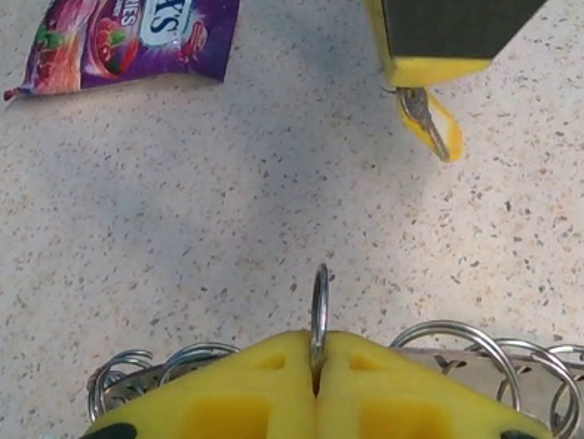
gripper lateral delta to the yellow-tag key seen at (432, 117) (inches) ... right by 1.8
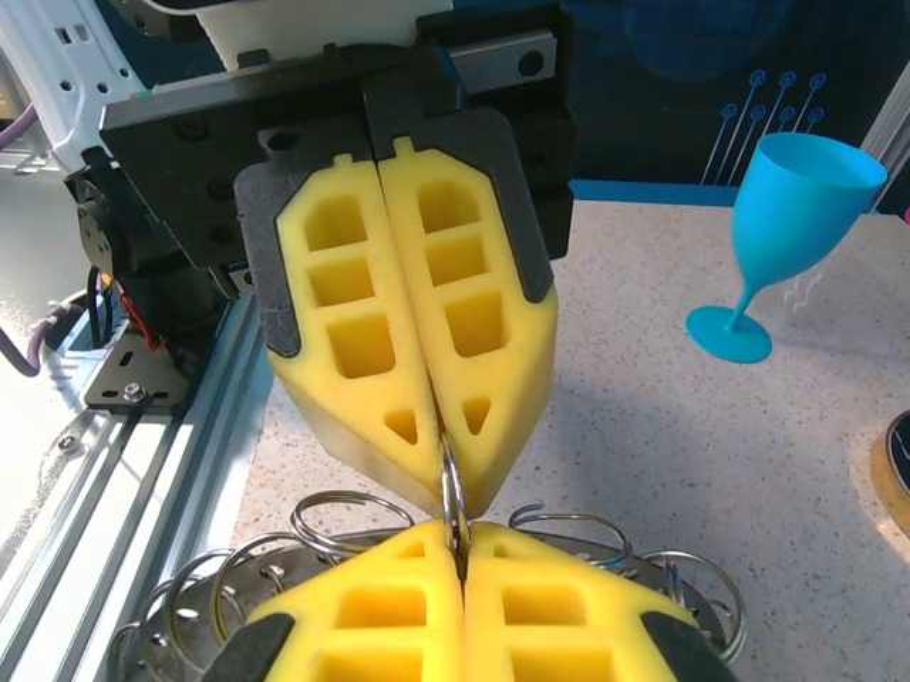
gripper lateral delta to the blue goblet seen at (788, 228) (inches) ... right by 8.9
